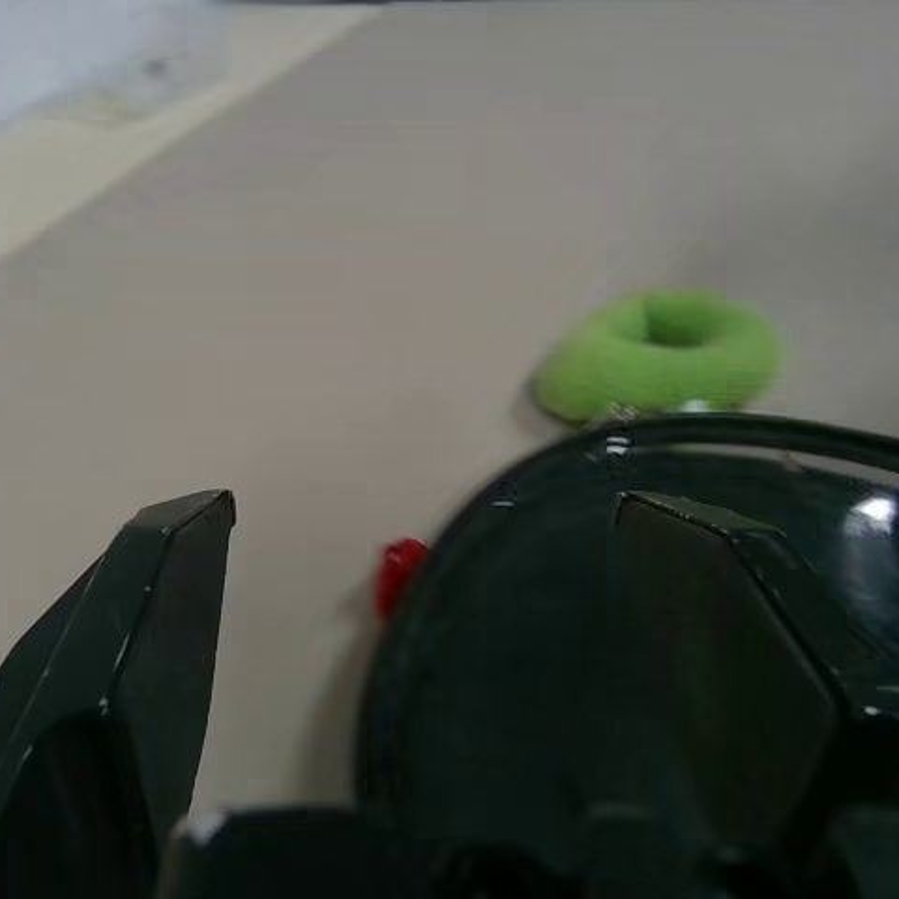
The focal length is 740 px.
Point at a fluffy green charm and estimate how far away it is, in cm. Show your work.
Pixel: (660, 351)
Endpoints: (545, 362), (780, 343)
Apparent span = √((780 - 545)² + (362 - 343)²) = 236 px
True span ≈ 7.6 cm
Depth = focal length · true span / apparent span = 740 · 7.6 / 236 = 23.8 cm
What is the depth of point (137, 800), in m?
0.06
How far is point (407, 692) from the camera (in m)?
0.18
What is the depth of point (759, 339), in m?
0.24
